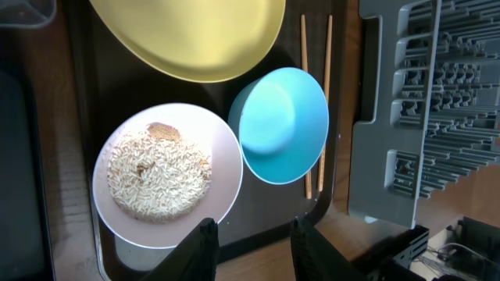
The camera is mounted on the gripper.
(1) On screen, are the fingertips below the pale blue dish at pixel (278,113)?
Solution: yes
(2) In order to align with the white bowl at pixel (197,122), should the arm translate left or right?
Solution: left
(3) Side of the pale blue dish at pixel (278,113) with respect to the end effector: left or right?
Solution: right
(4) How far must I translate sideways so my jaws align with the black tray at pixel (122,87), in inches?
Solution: 4.3 in left
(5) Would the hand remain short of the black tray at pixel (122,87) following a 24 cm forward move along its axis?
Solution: no
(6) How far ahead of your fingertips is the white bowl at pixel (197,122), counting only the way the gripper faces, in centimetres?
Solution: 14.6 cm
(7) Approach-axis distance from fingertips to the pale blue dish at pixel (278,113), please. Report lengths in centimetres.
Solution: 21.9 cm
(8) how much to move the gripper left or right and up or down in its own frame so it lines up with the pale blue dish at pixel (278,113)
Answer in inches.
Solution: 1.3 in right and 1.3 in down
